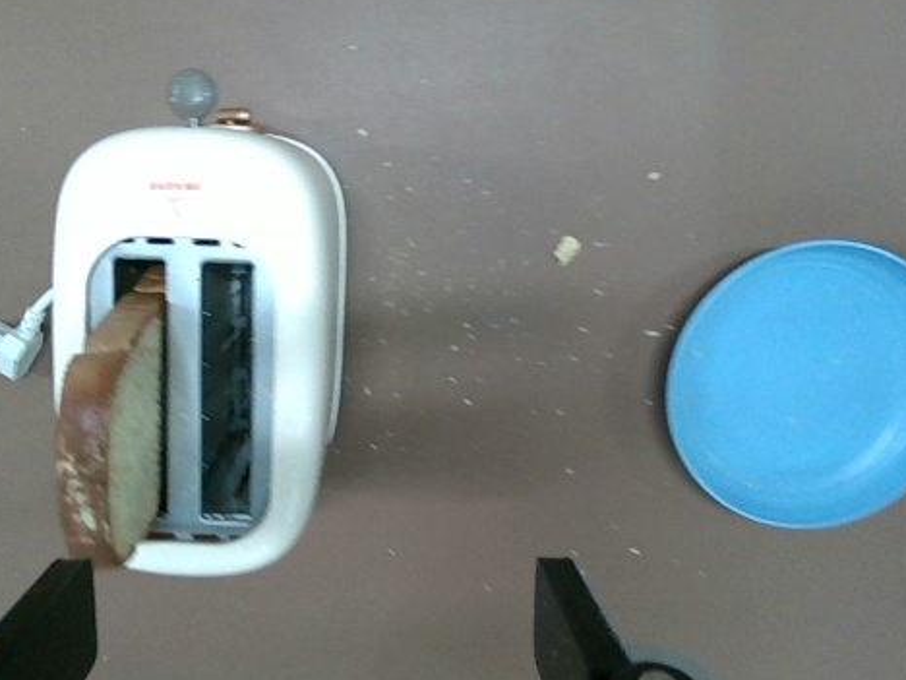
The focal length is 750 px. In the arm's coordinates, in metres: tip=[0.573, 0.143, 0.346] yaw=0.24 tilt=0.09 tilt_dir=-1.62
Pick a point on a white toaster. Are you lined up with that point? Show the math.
White toaster: at (194, 343)
Spot straight below the gripper: (363, 291)
Gap right in the picture ≈ -0.076 m
Gap up in the picture ≈ 0.003 m
Picture right, in the arm's axes = (cos(yaw), sin(yaw)) = (cos(0.24), sin(0.24)) = (0.971, 0.238)
Picture up, in the arm's axes = (-sin(yaw), cos(yaw)) = (-0.238, 0.971)
Move = gap right * picture right + gap up * picture up = -0.076 * (0.971, 0.238) + 0.003 * (-0.238, 0.971) = (-0.075, -0.015) m
New position = tip + move = (0.573, 0.143) + (-0.075, -0.015) = (0.498, 0.128) m
Length of the move = sqrt((-0.075)^2 + (-0.015)^2) = 0.076 m
Lined up (within 0.02 m)? 0.076 >= 0.02, so no
